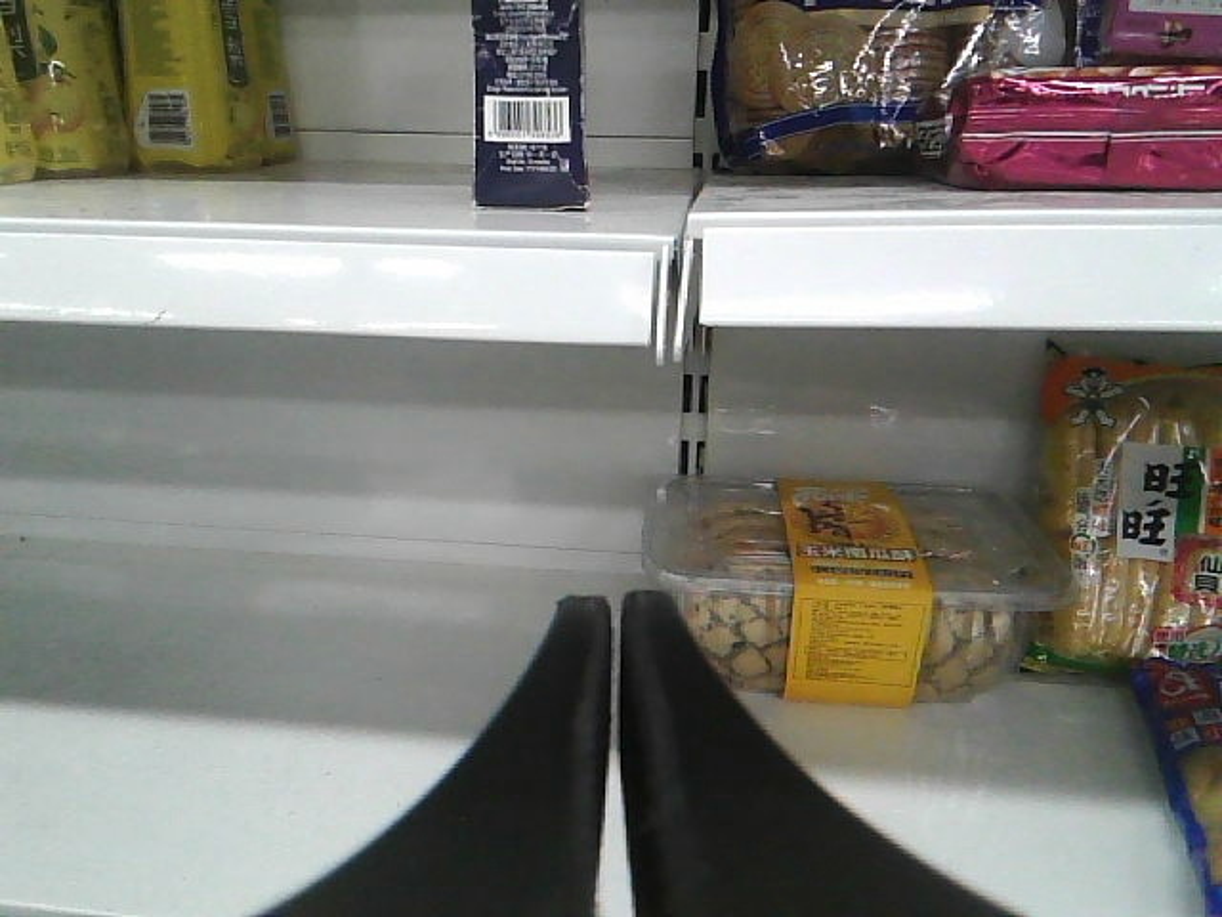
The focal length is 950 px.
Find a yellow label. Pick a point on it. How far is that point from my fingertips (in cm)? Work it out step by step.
Where the fingertips would meet: pixel (613, 661), depth ≈ 12.0 cm
Yellow label: pixel (850, 595), depth ≈ 51.4 cm
Forward = object depth - fingertip depth = 51.4 - 12.0 = 39.4 cm
Right of the fingertips ≈ 12.9 cm
Down from the fingertips ≈ 6.2 cm
Total distance = √(forward² + right² + down²) = √(39.4² + 12.9² + 6.2²) = 41.9 cm
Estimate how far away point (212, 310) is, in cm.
30.1
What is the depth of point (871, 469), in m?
0.661
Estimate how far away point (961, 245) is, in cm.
26.3
